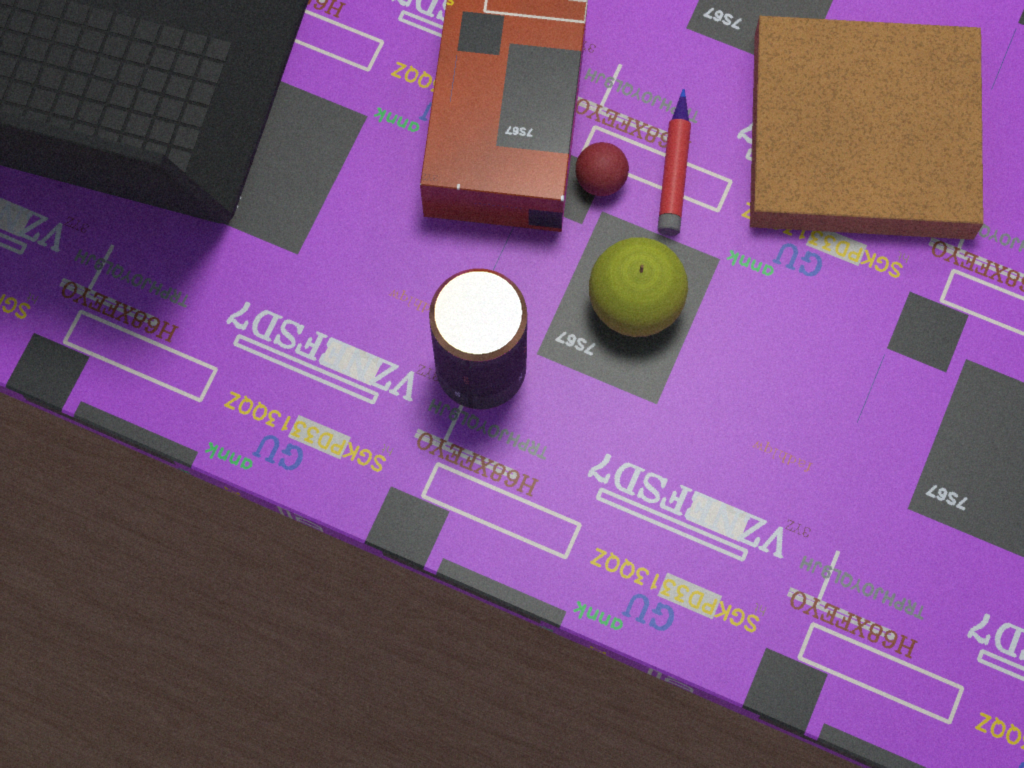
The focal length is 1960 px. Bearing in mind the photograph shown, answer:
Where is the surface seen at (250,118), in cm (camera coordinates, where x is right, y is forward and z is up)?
(-19.7, 147.1, 20.0)

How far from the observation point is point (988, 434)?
1.41 m

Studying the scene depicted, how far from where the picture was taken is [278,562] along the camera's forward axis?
2.35 m

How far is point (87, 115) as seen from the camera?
57.91 inches

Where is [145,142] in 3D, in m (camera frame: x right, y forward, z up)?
(-0.275, 1.465, 0.181)

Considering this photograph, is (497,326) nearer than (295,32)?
Yes

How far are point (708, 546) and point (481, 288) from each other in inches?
9.87

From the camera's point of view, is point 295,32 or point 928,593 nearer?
point 928,593

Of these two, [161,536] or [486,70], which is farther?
[161,536]

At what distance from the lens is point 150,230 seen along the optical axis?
1457 millimetres

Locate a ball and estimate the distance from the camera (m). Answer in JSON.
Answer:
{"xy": [602, 169], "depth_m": 1.430}

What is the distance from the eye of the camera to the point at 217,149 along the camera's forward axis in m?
1.46

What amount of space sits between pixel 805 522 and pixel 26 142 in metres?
0.60

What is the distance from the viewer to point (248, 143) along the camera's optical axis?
1465 millimetres

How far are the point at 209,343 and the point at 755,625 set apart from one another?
1.455ft

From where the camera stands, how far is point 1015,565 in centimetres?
138.1

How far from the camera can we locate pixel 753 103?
1.48m

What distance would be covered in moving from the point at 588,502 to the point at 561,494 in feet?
0.07
